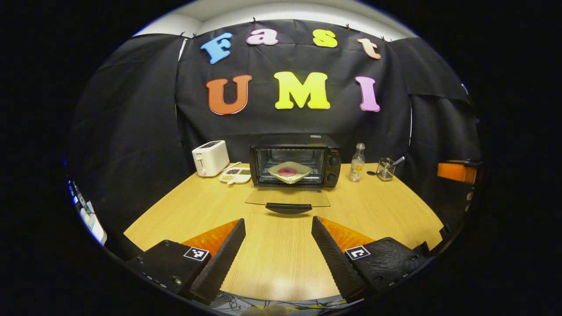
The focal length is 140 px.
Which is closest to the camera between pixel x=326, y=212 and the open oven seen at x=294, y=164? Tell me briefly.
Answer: Of pixel x=326, y=212 and the open oven seen at x=294, y=164, the shallower in depth is pixel x=326, y=212.
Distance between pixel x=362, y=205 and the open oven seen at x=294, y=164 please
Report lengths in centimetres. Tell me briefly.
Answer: Straight-line distance, pixel x=362, y=205 to the open oven seen at x=294, y=164: 32 centimetres.
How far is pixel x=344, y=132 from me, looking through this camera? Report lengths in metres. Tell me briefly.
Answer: The depth of pixel x=344, y=132 is 0.77 metres.
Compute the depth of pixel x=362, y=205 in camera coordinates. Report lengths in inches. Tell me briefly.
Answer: The distance between the lens and pixel x=362, y=205 is 15 inches.
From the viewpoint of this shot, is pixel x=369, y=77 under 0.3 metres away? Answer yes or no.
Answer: no
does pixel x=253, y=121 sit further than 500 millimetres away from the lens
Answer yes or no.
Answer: yes
